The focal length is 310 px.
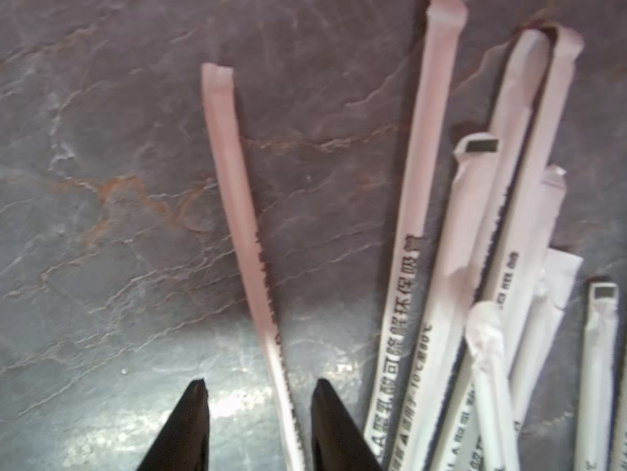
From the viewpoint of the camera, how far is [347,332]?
0.133 m

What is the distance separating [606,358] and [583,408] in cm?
2.2

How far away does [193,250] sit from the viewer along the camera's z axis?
114 millimetres

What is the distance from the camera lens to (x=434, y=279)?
137 millimetres

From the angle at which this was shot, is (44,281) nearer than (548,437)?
Yes

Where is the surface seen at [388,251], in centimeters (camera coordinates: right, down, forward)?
(2.8, 0.5, 13.2)

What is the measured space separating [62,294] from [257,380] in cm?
8.2

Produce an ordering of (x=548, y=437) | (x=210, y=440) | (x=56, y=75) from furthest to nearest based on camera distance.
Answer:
1. (x=548, y=437)
2. (x=210, y=440)
3. (x=56, y=75)

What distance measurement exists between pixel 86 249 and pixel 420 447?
156 mm

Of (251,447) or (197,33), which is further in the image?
(251,447)

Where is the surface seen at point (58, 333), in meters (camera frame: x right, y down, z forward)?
(-0.098, 0.036, 0.106)

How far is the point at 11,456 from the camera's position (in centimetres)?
10.8

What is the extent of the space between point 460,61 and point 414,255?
71mm

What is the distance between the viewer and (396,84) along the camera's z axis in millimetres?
124

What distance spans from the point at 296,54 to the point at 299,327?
0.097 metres

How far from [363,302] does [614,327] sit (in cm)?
10.7

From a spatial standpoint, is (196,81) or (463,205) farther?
(463,205)

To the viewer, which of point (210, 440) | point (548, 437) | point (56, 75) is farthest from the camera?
point (548, 437)

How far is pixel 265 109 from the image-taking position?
0.114 m

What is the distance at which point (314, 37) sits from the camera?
11.5 cm

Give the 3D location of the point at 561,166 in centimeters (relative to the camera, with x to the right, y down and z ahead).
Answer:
(9.6, -2.6, 14.3)

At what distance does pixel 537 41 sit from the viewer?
0.133 meters

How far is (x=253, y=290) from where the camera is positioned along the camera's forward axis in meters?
0.121
